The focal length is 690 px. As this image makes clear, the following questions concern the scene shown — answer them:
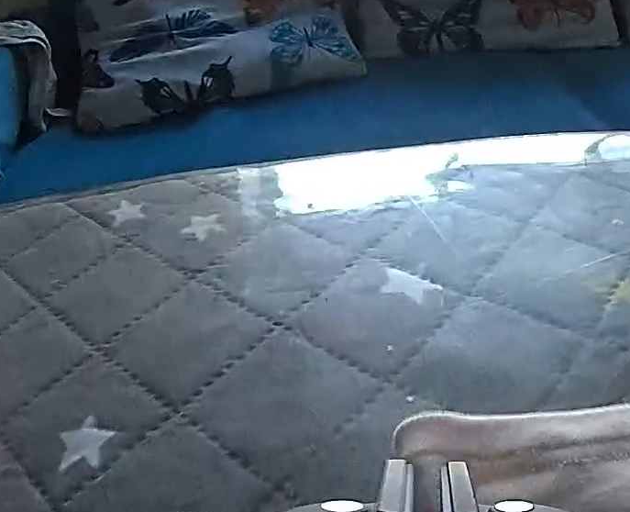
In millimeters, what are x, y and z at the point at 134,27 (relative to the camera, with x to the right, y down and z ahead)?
(-423, -518, 1453)

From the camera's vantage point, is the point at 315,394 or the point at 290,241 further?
the point at 290,241

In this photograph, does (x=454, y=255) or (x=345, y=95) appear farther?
(x=345, y=95)

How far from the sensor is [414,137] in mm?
1158

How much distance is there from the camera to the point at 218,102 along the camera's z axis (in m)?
1.373

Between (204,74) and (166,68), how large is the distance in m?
0.090

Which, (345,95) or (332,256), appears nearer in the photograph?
(332,256)

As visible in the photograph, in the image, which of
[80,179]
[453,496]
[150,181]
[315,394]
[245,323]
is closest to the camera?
[453,496]

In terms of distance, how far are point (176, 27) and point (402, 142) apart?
0.629 m

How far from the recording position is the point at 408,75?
4.590ft

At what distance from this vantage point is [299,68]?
1.389 meters

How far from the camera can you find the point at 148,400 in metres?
0.244

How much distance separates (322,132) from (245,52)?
0.308 m

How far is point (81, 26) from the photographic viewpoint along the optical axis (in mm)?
1507

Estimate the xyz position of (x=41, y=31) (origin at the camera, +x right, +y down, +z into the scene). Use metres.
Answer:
(-0.630, -0.507, 1.392)

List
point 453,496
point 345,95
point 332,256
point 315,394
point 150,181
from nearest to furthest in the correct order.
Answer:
1. point 453,496
2. point 315,394
3. point 332,256
4. point 150,181
5. point 345,95

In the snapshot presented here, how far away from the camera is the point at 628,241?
28.3 cm

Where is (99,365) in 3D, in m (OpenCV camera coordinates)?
(-0.088, 0.043, 0.263)

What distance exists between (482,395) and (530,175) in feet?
0.516

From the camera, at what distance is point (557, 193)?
32.3 cm

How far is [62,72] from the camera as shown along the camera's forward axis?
1.526 metres

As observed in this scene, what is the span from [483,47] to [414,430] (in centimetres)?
143.1

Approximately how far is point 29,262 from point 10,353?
71 millimetres
